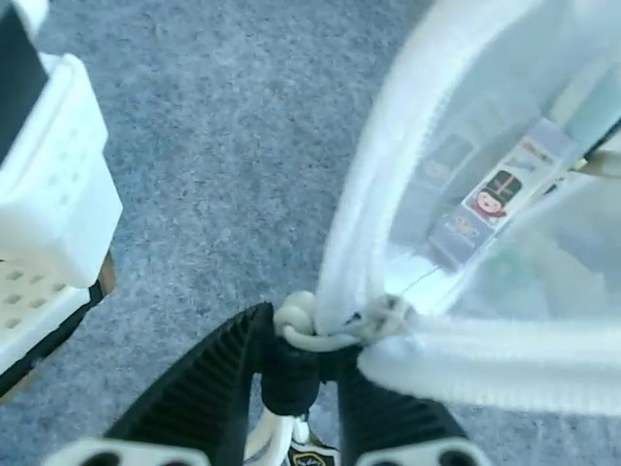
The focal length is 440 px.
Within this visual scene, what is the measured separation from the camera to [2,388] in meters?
0.171

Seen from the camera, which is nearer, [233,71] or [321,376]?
[321,376]

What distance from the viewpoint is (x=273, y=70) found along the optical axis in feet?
0.937

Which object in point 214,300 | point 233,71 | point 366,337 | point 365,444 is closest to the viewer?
point 365,444

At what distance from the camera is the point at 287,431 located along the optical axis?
129 mm

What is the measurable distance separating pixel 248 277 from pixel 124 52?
6.38 inches

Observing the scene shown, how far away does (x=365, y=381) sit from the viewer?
0.096 meters

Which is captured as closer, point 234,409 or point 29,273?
point 234,409

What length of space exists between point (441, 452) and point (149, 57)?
0.892 feet

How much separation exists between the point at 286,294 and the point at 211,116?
11.7 cm

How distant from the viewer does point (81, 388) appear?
17.8cm

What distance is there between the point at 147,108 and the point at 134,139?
0.023m

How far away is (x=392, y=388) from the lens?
93 mm

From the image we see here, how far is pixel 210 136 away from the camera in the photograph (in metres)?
0.250

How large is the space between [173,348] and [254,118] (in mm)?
141

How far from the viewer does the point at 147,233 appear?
0.703ft

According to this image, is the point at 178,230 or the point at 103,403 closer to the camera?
the point at 103,403

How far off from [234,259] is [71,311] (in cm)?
7.3

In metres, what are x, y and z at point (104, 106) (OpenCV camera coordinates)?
(-0.120, -0.071, 0.244)

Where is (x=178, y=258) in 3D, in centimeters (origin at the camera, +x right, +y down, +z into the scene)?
(-6.9, 1.2, 21.2)

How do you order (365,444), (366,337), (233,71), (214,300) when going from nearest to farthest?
(365,444)
(366,337)
(214,300)
(233,71)

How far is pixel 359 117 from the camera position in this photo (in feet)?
0.925

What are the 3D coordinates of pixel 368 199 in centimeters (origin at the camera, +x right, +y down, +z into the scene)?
(1.0, -0.7, 8.7)
